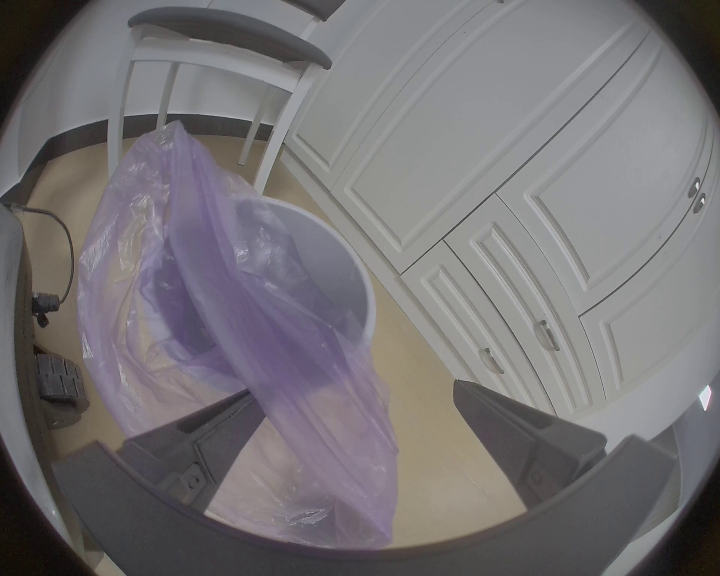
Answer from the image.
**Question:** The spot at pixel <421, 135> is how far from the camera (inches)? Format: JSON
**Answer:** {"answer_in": 17.3}

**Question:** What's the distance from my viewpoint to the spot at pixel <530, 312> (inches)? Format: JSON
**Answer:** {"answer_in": 16.3}

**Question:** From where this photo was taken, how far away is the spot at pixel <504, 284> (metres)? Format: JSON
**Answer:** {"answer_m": 0.439}

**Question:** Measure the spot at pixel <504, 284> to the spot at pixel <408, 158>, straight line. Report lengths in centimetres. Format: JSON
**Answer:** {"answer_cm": 43.8}

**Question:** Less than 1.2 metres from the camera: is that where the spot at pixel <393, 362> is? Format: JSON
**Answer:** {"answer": true}

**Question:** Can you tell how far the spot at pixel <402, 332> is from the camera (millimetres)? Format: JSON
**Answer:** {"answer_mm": 608}

